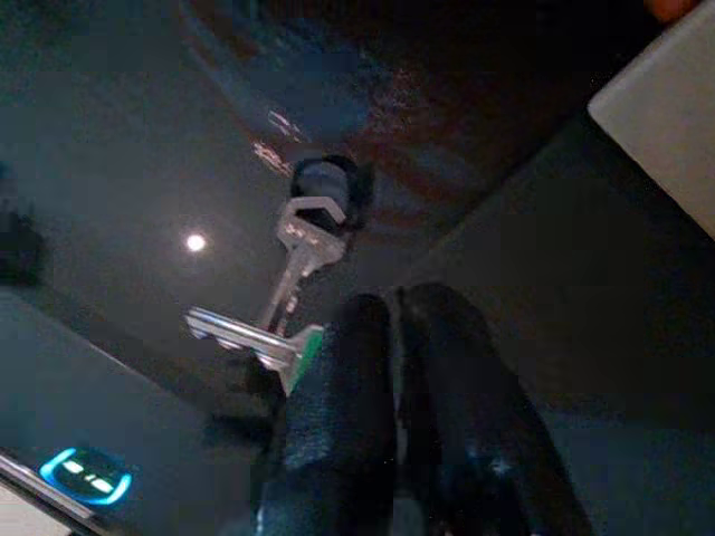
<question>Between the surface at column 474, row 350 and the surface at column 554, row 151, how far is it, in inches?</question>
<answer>4.4 in</answer>
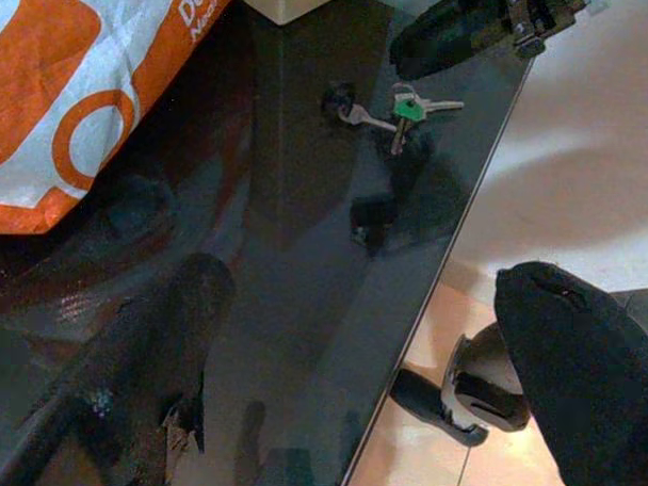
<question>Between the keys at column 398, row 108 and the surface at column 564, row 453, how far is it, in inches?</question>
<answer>11.1 in</answer>
